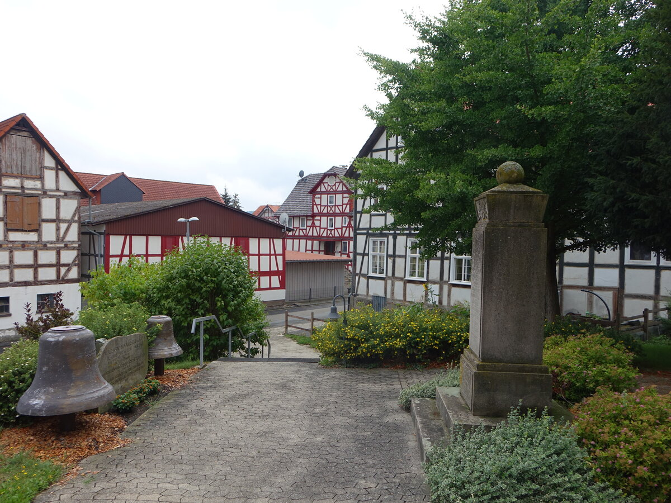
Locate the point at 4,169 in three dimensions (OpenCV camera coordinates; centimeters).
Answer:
(-1421, -352, 2128)

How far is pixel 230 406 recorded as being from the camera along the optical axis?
688 cm

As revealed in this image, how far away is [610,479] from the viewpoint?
3963mm

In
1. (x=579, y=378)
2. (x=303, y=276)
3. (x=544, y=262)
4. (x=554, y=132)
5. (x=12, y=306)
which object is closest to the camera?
(x=544, y=262)

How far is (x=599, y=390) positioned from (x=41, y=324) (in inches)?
397

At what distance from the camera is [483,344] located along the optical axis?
17.4ft

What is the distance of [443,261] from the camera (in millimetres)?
19891

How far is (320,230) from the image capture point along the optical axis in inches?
1651

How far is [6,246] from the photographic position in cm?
2178

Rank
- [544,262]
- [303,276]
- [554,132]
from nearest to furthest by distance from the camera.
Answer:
1. [544,262]
2. [554,132]
3. [303,276]

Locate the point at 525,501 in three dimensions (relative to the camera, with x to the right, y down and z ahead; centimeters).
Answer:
(145, 190, 376)

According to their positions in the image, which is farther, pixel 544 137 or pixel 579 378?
pixel 544 137

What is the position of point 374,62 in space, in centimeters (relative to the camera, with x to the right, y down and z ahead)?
(90, -438, 1147)

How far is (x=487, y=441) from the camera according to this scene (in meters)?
4.50

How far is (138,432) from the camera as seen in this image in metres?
5.83

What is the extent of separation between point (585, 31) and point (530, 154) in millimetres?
2776

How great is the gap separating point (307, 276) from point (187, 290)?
24104 mm

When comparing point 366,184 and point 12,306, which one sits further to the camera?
point 12,306

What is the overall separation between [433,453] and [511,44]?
7.84 metres

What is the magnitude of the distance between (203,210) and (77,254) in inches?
274

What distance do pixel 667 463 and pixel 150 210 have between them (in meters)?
25.5

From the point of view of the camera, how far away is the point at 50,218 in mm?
23219
